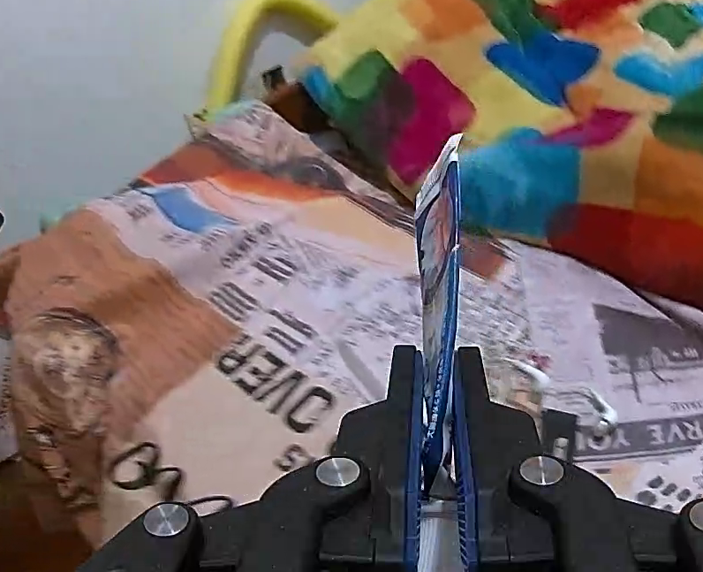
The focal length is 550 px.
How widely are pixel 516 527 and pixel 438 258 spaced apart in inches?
2.57

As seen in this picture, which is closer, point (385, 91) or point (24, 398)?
point (24, 398)

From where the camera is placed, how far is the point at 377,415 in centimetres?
9.8

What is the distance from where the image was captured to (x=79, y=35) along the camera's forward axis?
3.467ft

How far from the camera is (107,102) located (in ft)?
3.88

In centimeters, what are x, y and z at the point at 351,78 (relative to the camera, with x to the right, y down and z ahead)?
(-0.4, -30.8, 77.4)

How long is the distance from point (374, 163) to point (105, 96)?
807mm

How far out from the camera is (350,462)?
0.276 feet

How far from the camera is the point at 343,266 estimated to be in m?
0.51

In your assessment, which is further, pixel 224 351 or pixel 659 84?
pixel 659 84

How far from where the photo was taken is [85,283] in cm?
53.6

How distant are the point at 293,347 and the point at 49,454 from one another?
286 mm

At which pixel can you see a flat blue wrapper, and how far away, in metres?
[440, 265], 0.120 metres

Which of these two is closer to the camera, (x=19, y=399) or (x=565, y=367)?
(x=565, y=367)

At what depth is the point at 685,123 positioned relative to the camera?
1.362ft

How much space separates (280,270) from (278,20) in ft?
3.64

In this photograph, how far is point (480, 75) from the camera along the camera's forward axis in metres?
0.67

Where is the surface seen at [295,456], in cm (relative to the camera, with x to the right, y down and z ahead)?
(-4.2, 12.1, 37.5)
